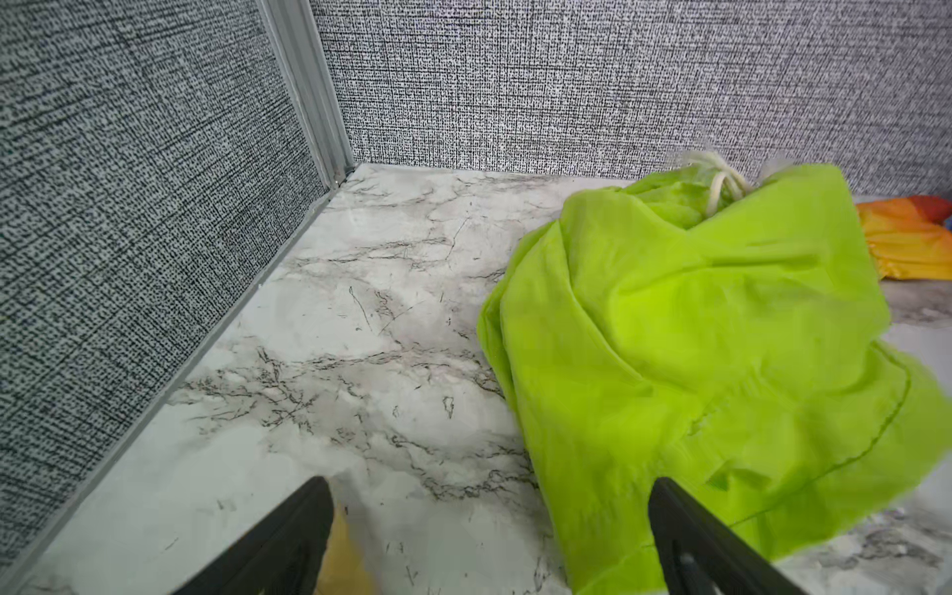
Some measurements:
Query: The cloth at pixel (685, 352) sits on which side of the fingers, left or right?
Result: Right.
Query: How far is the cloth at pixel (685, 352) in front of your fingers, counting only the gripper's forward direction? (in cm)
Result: 6.1 cm.
